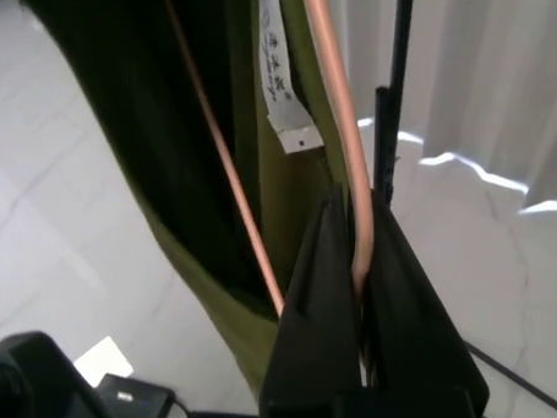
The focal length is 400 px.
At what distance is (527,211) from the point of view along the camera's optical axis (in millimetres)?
1305

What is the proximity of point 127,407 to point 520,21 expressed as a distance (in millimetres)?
1505

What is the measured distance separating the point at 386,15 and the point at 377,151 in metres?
0.92

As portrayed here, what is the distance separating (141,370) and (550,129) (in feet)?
4.65

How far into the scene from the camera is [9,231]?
1608 mm

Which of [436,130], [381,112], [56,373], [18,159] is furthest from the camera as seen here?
[18,159]

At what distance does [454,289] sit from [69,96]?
2.13 meters

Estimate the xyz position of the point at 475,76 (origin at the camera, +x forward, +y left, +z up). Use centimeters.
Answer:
(125.9, -65.6, 44.1)

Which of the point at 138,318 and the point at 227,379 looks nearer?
the point at 227,379

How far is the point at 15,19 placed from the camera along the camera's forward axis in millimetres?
3010

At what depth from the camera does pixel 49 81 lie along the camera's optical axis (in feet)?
7.67

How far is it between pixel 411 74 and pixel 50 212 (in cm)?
150.5

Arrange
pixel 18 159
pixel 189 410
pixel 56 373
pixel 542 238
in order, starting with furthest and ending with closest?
1. pixel 18 159
2. pixel 542 238
3. pixel 189 410
4. pixel 56 373

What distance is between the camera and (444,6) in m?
1.15

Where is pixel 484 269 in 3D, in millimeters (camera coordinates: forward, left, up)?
(1201, -652, -190)

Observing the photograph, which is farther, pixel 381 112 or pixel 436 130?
pixel 436 130

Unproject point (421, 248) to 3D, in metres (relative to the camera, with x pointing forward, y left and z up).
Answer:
(1.292, -0.481, -0.131)

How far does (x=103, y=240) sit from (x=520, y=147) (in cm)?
152.1

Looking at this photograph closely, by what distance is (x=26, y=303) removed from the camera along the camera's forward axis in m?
1.37

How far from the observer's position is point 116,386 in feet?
3.66

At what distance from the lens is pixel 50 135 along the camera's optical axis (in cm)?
198.6

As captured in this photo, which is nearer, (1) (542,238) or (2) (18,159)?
(1) (542,238)

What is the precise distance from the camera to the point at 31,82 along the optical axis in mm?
2356
